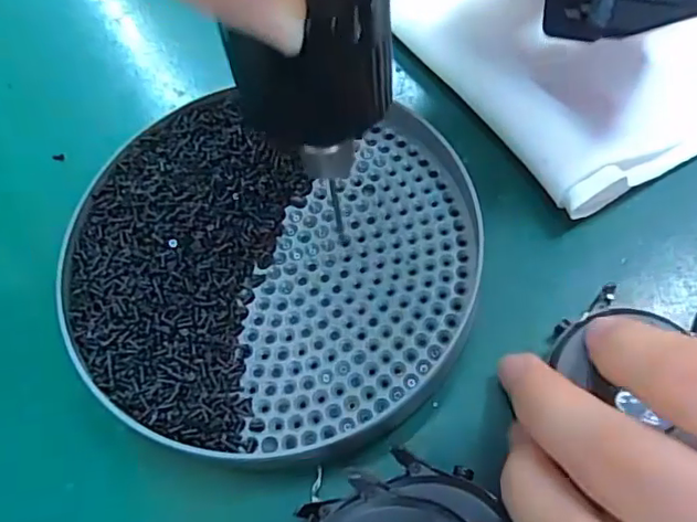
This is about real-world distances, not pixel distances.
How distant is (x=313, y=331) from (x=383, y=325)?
0.019 m

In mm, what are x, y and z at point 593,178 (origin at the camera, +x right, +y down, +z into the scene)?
(70, -24, 172)

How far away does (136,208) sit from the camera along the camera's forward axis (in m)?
0.186

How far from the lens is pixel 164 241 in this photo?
18.1 centimetres

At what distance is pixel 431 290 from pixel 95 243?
9.5cm

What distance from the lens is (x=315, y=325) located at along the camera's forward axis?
0.567ft

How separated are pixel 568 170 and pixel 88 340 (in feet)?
0.452

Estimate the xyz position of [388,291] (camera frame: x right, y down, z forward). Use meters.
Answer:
(0.011, 0.009, 0.175)

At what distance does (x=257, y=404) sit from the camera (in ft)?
0.542

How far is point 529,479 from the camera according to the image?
129mm

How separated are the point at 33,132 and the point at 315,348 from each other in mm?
134

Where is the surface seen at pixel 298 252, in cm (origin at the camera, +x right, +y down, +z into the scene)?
(-1.4, -0.2, 18.4)

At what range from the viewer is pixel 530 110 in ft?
0.605

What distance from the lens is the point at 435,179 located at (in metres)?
0.188

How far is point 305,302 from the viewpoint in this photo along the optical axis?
176 millimetres

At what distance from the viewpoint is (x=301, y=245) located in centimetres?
18.4

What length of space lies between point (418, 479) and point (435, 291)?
2.08 inches

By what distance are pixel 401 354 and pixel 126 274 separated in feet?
0.255
